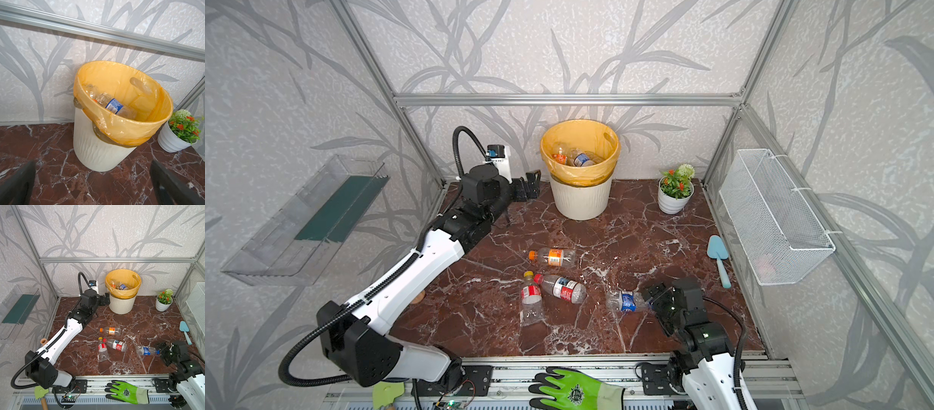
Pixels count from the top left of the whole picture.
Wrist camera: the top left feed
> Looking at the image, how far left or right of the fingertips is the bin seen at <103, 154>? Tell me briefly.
1.3 in to the right or so.
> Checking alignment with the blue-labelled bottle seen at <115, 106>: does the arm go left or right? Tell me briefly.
Right, no doubt.
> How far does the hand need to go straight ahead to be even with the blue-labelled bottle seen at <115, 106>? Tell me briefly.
10.4 in more.
